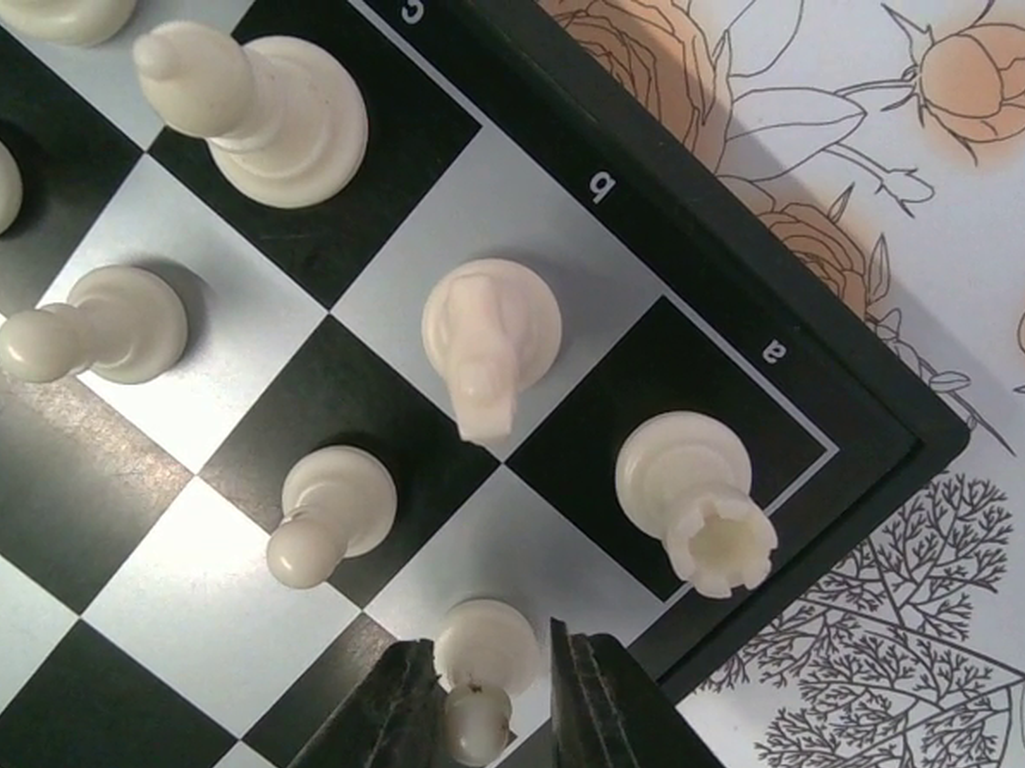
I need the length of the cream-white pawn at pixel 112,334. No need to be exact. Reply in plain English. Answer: Roughly 1 in.
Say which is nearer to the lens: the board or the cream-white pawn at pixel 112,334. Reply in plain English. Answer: The cream-white pawn is the nearer one.
